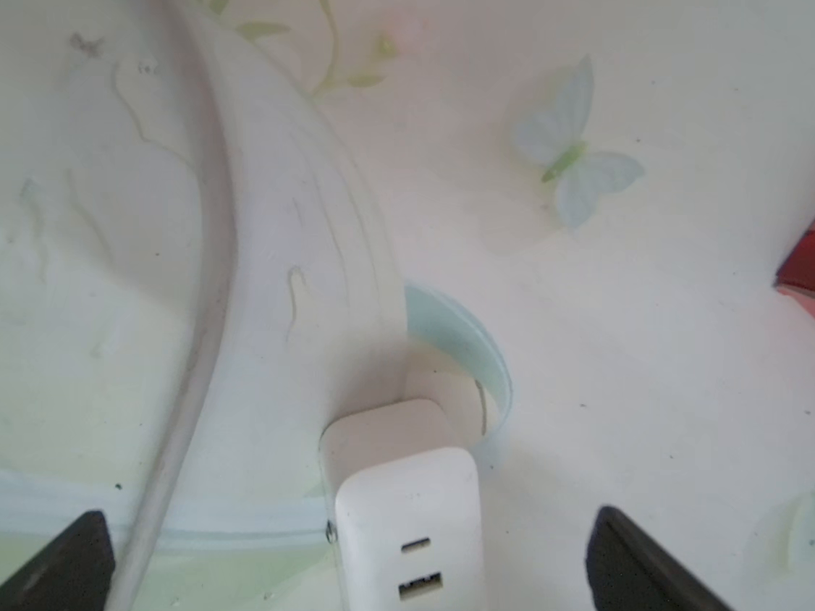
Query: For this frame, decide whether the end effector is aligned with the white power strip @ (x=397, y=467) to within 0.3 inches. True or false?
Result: false
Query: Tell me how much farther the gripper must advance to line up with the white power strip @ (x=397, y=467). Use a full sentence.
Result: Looking down the gripper's axis, the fingertips are behind the white power strip @ (x=397, y=467) by 0.030 meters.
